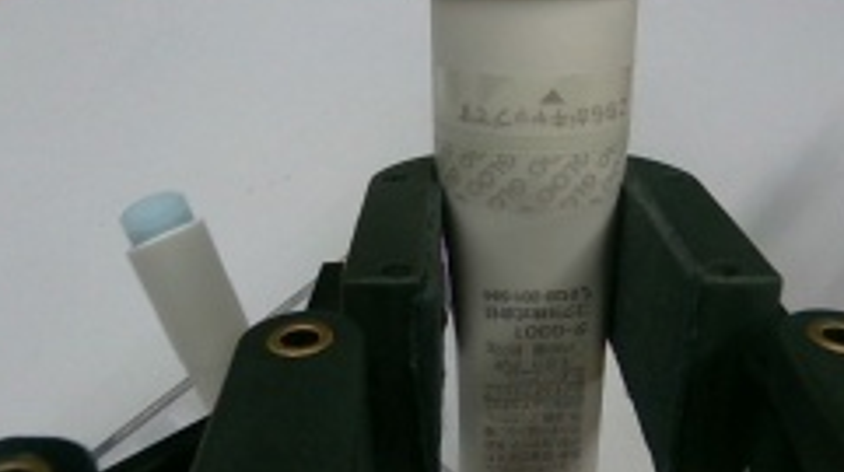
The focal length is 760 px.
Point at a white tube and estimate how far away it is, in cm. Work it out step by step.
Position in the image: (176, 260)
Endpoints: (156, 313), (226, 281)
Size in the image = sqrt((226 - 156)^2 + (313 - 281)^2) = 77 px
Physical size ≈ 1.2 cm
Depth = focal length * physical size / size in the image = 760 * 1.2 / 77 = 11.8 cm
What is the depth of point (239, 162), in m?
0.296
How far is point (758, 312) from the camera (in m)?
0.079
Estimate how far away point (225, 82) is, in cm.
31.8
